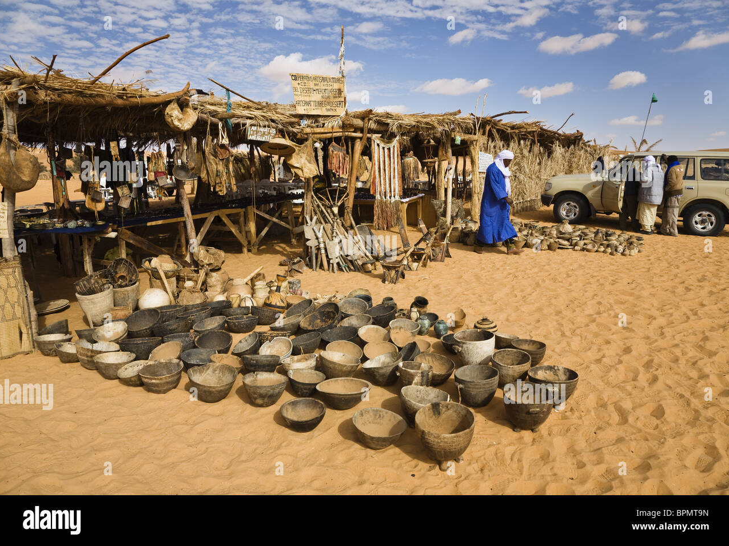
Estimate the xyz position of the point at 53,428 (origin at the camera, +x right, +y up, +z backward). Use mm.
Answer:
(-2484, -1244, -3263)

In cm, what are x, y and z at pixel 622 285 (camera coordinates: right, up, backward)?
(402, -19, -633)

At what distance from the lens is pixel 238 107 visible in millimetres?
7008

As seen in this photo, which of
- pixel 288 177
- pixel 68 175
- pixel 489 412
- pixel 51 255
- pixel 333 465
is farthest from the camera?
pixel 288 177

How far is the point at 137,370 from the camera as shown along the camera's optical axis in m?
3.91

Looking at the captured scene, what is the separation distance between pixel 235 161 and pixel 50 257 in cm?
451

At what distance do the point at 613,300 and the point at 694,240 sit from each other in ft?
18.2

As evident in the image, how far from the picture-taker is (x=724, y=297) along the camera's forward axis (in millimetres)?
5618

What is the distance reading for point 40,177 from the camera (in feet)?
92.5

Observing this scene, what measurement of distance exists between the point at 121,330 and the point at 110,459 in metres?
2.01

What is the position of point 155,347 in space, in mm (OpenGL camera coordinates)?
(-2205, -786, -4301)

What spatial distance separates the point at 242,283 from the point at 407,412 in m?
3.74

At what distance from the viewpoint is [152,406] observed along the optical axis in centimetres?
357

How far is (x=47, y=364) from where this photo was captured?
429 centimetres

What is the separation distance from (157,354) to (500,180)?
6.84 metres

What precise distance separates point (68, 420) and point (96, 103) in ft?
12.4

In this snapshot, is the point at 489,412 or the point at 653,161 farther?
the point at 653,161

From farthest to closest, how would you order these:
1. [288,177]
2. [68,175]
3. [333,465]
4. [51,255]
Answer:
[288,177] → [51,255] → [68,175] → [333,465]

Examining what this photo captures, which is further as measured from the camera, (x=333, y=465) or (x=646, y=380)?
(x=646, y=380)

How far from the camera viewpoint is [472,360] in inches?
150

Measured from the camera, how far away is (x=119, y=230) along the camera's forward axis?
21.7 feet

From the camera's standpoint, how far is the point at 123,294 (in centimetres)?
528
